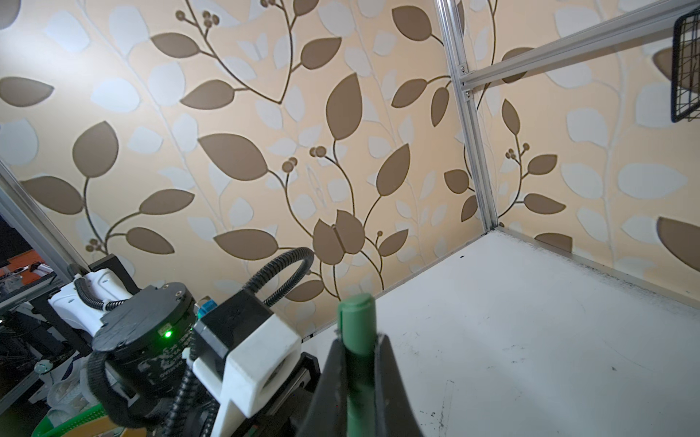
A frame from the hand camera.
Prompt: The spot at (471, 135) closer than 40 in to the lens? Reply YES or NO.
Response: YES

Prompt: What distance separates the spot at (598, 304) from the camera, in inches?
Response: 17.7

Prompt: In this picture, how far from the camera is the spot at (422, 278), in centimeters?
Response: 69.6

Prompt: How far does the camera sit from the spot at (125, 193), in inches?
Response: 21.4

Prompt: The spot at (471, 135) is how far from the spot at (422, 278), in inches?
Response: 16.3

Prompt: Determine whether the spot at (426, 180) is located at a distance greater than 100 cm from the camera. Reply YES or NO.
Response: NO

